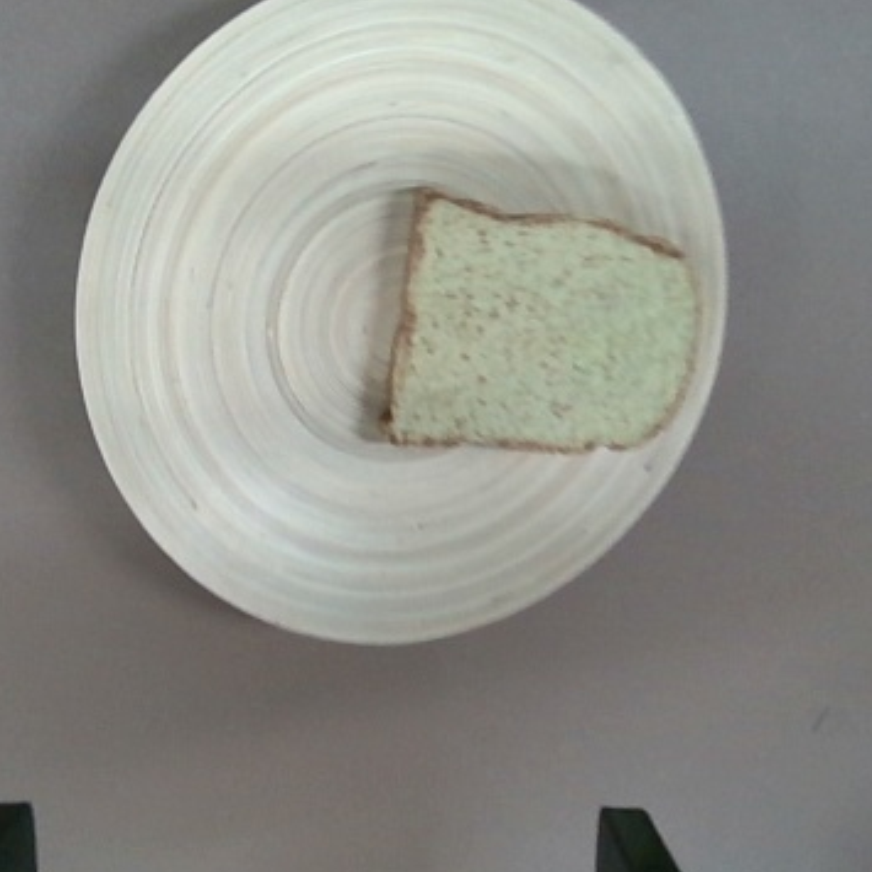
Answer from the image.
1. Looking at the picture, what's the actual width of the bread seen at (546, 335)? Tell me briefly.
About 14.3 cm.
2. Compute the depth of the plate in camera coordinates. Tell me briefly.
Close to 41.7 cm.
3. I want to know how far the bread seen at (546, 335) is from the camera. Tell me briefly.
Roughly 44.9 cm.
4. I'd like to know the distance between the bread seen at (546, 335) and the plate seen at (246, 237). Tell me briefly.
Around 14.6 cm, point to point.
